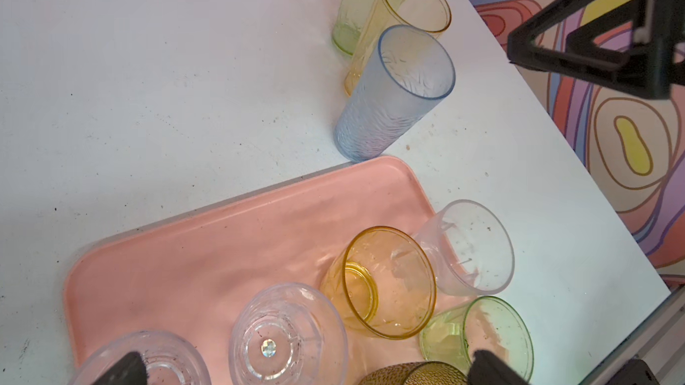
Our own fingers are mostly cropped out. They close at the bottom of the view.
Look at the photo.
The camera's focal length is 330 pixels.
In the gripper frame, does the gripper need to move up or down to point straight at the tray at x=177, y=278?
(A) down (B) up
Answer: (A)
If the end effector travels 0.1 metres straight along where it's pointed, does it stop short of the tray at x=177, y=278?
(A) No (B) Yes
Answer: (B)
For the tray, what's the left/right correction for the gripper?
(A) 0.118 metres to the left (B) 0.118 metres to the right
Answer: (A)
